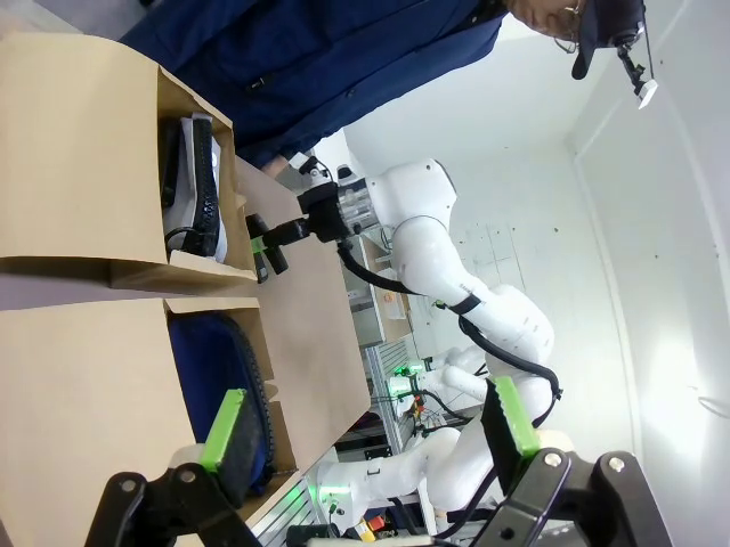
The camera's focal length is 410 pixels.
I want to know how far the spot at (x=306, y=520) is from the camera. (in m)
Roughly 0.880 meters from the viewpoint.
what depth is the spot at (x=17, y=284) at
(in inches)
About 10.2 inches.
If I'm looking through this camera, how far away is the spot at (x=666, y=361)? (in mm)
About 2489 millimeters.
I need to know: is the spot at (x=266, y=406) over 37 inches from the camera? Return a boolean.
false
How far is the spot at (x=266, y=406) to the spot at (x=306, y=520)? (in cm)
Roughly 61.3 centimeters.
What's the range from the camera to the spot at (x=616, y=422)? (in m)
The depth is 3.065 meters.
